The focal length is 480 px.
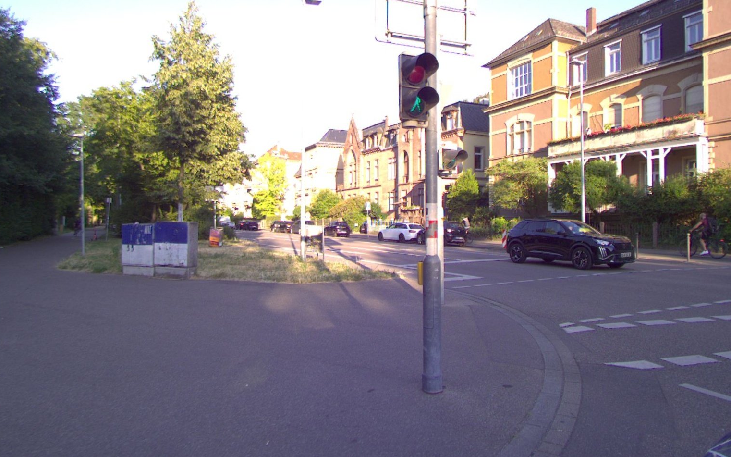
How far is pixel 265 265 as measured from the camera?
540 inches

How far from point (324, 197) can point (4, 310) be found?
188ft

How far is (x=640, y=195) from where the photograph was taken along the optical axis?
1033 inches

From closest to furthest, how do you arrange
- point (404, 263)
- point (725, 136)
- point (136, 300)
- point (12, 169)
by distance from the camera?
point (136, 300) < point (404, 263) < point (12, 169) < point (725, 136)

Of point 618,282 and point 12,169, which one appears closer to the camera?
point 618,282

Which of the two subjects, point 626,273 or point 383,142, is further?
point 383,142

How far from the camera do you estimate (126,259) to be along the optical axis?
12476mm

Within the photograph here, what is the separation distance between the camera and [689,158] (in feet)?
94.9

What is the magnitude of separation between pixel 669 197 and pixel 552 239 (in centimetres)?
1260

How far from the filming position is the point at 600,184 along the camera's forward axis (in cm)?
2823

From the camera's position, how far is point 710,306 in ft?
27.8

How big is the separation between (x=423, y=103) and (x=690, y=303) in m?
7.16

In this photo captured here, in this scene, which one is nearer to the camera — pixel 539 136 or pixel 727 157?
pixel 727 157

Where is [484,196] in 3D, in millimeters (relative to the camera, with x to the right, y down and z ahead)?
(10917, -2836, 44354)

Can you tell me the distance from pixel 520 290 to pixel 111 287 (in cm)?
870

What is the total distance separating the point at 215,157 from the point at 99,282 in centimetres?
1089

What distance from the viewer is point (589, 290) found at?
1024 cm

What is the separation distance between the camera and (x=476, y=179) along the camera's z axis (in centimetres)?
4407

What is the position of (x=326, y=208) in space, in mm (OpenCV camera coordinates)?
(-5212, -2650, 63736)

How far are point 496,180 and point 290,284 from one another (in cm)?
2737

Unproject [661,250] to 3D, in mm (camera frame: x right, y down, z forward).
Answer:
(13420, 946, 22503)

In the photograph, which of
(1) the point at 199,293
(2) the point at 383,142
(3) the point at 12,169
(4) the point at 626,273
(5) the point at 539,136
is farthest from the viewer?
(2) the point at 383,142

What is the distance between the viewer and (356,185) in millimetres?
65796
